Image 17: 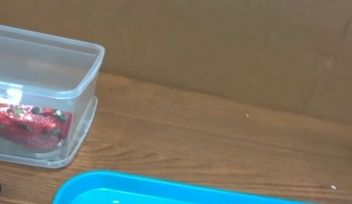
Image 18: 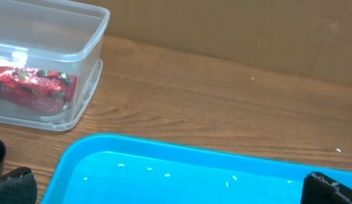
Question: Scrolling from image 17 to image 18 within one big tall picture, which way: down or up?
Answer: down

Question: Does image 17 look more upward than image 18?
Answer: yes

